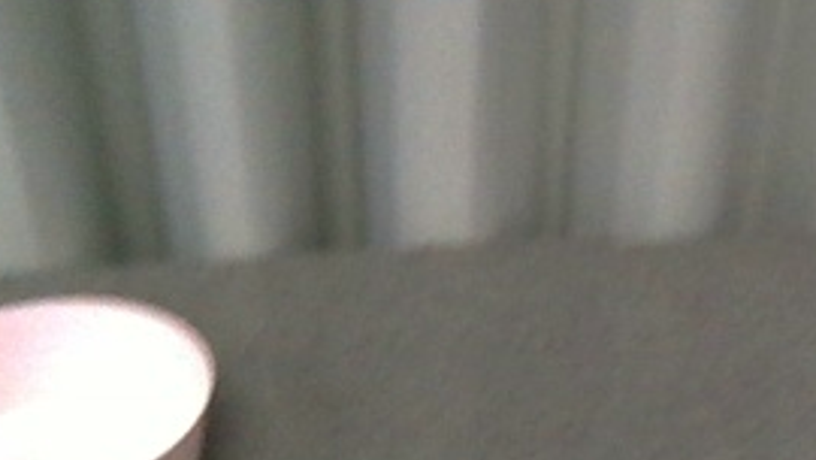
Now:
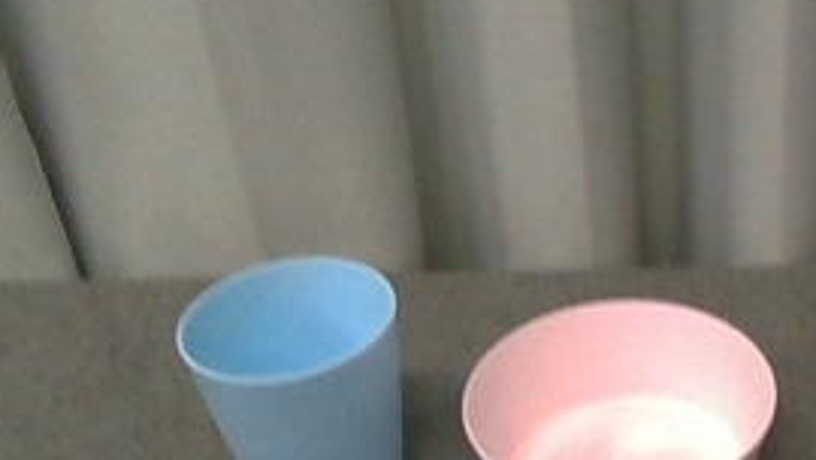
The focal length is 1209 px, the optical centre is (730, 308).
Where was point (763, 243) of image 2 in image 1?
[233, 236]
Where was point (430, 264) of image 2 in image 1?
out of view
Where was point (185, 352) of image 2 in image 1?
out of view
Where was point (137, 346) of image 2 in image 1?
out of view
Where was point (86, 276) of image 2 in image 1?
out of view
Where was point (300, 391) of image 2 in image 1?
out of view
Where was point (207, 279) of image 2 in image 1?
out of view
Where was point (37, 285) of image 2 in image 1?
out of view
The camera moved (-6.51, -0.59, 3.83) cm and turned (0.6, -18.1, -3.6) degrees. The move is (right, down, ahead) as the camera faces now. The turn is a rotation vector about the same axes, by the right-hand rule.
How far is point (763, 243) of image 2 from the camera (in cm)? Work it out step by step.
Match in image 1: (233, 236)
Lens distortion: small
Without the rotation = (233, 236) rotated by (-0.6, 18.1, 3.6) degrees = (645, 236)
Parallax in x = 645 - 763 = -118 px
Pixels from centre = 645 - 730 = -85 px
Depth = (focal length * move right - pixels from centre * move ahead) / parallax = (1209 * (-6.51) - (-85) * 3.83) / (-118) = (-7870.59 - (-325.55)) / (-118) = -7545.04 / (-118) = 63.9 cm
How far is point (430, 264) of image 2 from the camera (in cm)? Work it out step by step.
Match in image 1: out of view, so can't triangulate
Estimated depth ≈ 64.8 cm
